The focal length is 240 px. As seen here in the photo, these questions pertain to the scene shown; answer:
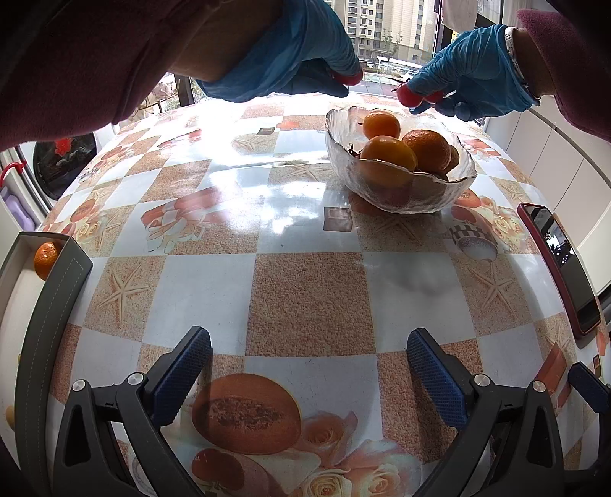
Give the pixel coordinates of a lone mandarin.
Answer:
(47,260)

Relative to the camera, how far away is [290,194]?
180 millimetres

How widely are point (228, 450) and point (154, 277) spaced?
115 millimetres

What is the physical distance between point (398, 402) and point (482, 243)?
141 mm

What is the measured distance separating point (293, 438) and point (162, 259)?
13.7 centimetres

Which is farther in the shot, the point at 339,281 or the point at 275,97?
the point at 275,97

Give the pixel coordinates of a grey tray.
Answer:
(57,291)

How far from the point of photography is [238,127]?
0.885ft

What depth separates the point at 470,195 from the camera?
7.49 inches

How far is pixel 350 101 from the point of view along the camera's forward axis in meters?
0.330

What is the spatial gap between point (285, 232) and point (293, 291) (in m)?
0.045

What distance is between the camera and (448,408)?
0.062 metres

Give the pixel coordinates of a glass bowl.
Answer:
(451, 191)

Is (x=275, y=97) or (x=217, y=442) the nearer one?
(x=217, y=442)

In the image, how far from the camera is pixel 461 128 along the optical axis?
11.98 inches

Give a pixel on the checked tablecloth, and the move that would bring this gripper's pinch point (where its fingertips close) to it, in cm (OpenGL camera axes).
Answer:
(309, 298), offset (0.1, 1.5, 0.4)

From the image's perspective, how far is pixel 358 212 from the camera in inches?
6.59

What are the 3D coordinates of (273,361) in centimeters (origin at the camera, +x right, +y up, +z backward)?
(-1.7, -4.9, -10.6)

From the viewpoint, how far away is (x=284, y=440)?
83mm

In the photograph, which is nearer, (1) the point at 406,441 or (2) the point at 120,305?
(1) the point at 406,441

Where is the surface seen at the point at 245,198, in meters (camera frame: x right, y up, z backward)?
(-0.049, 0.050, -0.177)
